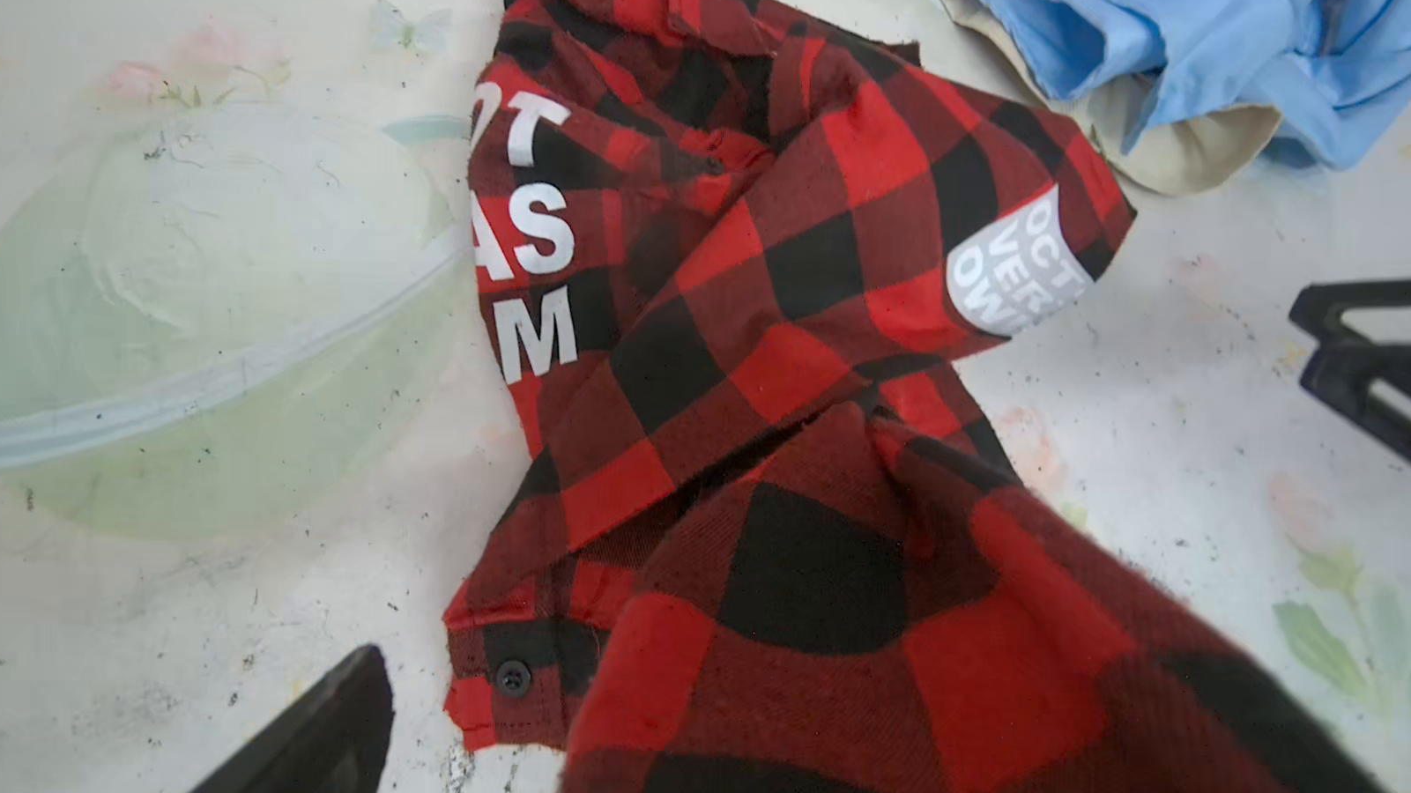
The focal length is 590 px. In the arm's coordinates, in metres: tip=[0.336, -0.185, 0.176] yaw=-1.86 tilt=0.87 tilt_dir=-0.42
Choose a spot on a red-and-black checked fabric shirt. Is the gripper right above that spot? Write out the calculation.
Red-and-black checked fabric shirt: at (777, 385)
Going straight down, the gripper lands at: (622, 641)
Error right in the picture ≈ 0.050 m
Error up in the picture ≈ 0.082 m
Picture right, in the arm's axes = (cos(yaw), sin(yaw)) = (cos(-1.86), sin(-1.86)) = (-0.285, -0.958)
Picture up, in the arm's axes = (-sin(yaw), cos(yaw)) = (0.958, -0.285)
Move = error right × picture right + error up × picture up = 0.050 × (-0.285, -0.958) + 0.082 × (0.958, -0.285) = (0.064, -0.071) m
Target = tip + move = (0.336, -0.185) + (0.064, -0.071) = (0.400, -0.256) m
Length of the move = √(0.064² + (-0.071)²) = 0.096 m
Lined up (within 0.02 m)? 0.096 ≥ 0.02, so no
